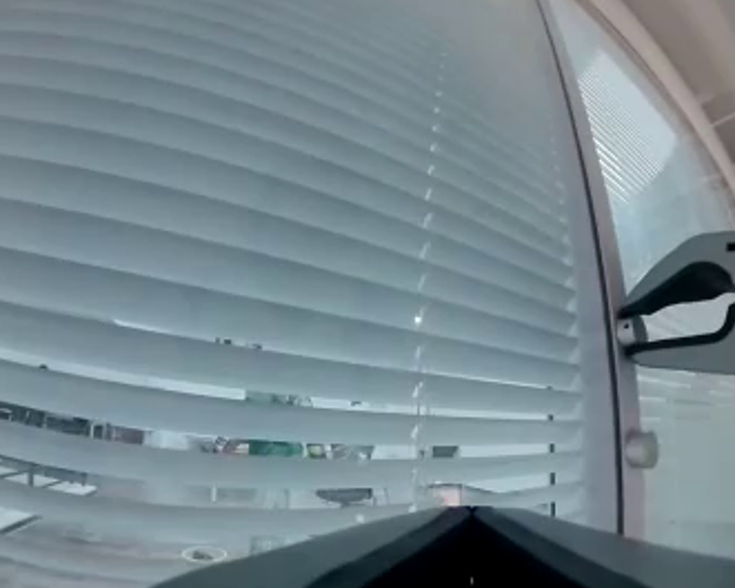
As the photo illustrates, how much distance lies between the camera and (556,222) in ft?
0.924

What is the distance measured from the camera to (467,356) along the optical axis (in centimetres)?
20.4

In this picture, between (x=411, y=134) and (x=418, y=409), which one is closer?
(x=418, y=409)

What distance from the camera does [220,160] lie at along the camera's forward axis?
0.190 m

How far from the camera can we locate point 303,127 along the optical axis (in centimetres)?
21.6

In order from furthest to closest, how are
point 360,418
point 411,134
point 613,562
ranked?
point 411,134
point 360,418
point 613,562

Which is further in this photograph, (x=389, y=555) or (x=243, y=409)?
(x=243, y=409)

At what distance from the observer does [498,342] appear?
0.706 ft

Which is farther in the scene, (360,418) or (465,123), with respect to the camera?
(465,123)

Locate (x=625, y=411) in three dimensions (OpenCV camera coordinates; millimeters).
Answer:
(194, 89, 195)

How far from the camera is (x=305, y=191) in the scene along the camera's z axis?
20.2 centimetres

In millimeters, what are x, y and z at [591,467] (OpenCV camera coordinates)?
(168, 134, 197)

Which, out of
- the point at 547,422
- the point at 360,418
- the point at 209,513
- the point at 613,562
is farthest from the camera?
the point at 547,422

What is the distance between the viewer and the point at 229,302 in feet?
0.554

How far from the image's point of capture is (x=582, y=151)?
298 mm

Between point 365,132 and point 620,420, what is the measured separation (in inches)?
11.29

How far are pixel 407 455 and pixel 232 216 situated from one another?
16.0cm

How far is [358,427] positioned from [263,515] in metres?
0.063

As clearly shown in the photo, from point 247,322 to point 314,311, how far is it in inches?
1.34

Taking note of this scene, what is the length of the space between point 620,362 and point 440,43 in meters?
0.358

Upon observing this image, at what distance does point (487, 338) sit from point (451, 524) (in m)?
0.150

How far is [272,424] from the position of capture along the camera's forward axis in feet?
0.511

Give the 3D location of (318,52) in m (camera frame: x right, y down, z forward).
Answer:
(-0.046, -0.187, 0.244)
